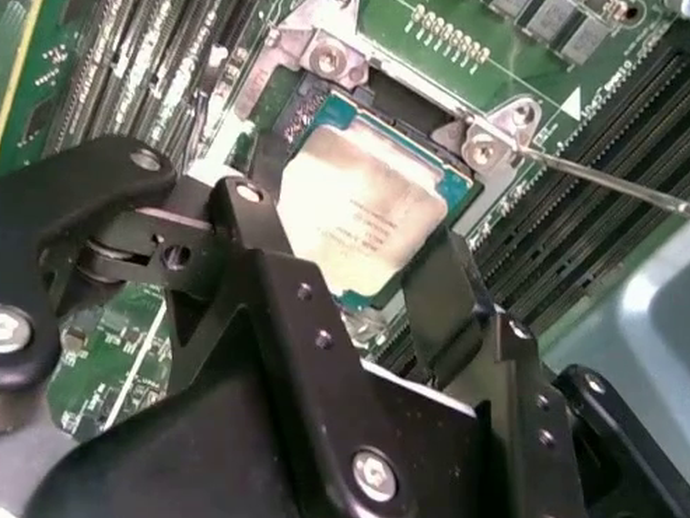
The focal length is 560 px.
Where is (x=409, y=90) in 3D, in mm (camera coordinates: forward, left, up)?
(140, -16, 43)

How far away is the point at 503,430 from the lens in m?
0.09

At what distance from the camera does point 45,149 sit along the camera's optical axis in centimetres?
14.1

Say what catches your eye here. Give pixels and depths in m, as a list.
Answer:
- cpu (360, 209): 0.147 m

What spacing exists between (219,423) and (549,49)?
0.389 ft

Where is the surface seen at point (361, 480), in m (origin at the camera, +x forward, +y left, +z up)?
(0.062, -0.002, -0.024)

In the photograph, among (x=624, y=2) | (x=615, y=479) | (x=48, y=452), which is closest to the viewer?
(x=48, y=452)

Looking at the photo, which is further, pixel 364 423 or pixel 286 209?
pixel 286 209

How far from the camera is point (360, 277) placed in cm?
15.9

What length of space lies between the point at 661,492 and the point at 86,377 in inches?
6.96

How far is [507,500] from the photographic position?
0.07m

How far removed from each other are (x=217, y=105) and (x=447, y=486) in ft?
0.34

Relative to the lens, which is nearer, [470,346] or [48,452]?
[48,452]

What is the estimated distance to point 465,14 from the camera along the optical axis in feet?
0.43

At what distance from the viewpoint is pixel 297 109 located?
0.14 metres

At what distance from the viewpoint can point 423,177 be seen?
0.479 feet

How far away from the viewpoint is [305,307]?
82mm

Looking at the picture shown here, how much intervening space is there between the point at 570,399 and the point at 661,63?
3.26 inches
